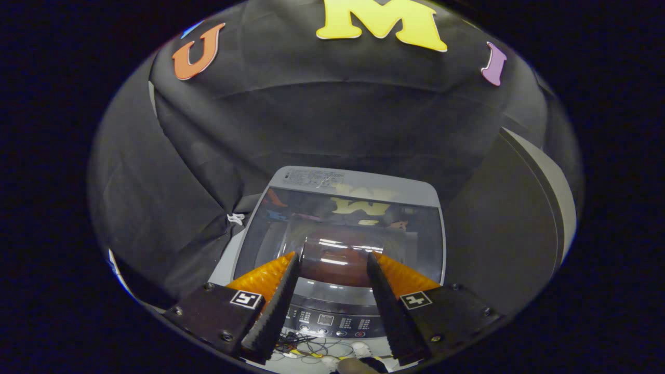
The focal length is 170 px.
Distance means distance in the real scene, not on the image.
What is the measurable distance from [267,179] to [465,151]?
97.2cm

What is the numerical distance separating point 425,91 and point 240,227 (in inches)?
51.52

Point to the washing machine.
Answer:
(337, 249)

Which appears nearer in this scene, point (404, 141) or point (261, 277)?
point (261, 277)

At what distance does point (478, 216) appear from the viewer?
0.220 metres

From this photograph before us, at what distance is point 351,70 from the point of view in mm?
352

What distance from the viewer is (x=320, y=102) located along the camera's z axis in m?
0.455

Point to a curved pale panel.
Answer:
(551, 192)

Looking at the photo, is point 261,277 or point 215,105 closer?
point 261,277

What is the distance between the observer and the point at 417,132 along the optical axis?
52.8 centimetres

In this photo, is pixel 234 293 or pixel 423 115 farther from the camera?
pixel 423 115

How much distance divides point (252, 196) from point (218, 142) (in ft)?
1.536

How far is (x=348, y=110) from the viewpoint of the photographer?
1.569 ft

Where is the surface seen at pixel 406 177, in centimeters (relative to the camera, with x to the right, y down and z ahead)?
(32.7, -6.1, 74.9)

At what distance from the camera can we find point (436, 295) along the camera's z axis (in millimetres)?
62

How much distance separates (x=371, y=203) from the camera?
29.5 cm

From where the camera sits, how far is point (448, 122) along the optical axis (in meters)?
0.466

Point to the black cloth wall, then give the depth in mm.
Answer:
[332,119], 513 mm

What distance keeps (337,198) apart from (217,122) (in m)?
0.616

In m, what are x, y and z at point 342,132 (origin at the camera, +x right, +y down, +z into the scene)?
(0.019, -0.224, 0.558)
